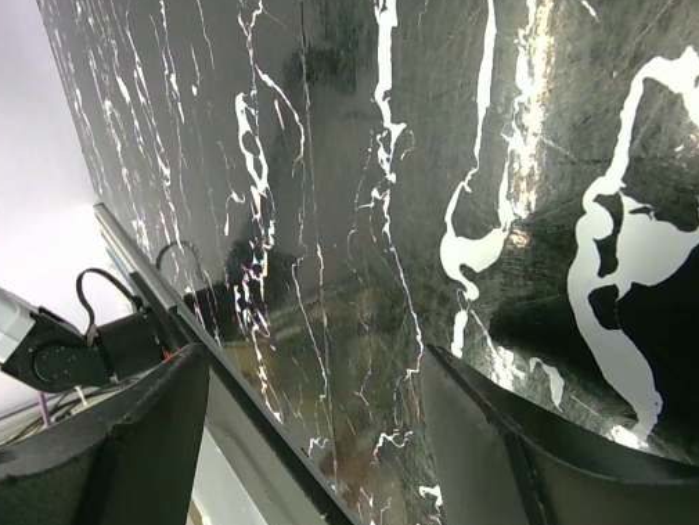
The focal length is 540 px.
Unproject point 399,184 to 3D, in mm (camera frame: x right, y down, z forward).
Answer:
(14, -22, 158)

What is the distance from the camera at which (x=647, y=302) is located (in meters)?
0.106

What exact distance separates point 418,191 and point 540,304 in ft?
0.149

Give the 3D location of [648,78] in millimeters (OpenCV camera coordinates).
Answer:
(50, -31, 93)

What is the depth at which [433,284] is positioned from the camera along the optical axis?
160mm

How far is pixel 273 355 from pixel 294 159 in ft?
0.443

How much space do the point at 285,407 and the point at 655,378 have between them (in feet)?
0.781

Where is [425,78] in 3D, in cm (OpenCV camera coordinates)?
(1.9, -4.5, 13.6)

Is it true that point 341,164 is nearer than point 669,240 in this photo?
No

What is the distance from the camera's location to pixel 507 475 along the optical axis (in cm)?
8.2

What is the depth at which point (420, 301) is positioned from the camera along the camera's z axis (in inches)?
6.64

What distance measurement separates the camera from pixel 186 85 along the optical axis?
0.281 m

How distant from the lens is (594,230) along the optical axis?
4.36 inches

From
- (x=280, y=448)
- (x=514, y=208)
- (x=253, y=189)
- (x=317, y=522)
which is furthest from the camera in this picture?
(x=280, y=448)

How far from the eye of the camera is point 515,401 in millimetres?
102

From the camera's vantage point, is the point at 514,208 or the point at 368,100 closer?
the point at 514,208

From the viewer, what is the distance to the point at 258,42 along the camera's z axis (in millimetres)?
202

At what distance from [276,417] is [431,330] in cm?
20.2

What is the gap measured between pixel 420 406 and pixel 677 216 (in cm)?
11.4

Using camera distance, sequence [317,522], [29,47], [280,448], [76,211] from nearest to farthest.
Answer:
[317,522] → [280,448] → [29,47] → [76,211]

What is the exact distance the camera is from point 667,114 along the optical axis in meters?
0.093
